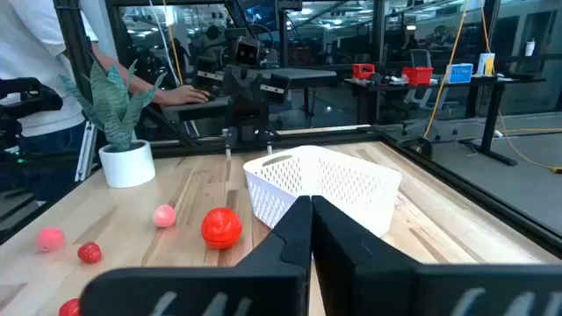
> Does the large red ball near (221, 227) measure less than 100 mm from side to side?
yes
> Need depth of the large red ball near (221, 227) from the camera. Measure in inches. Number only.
14.5
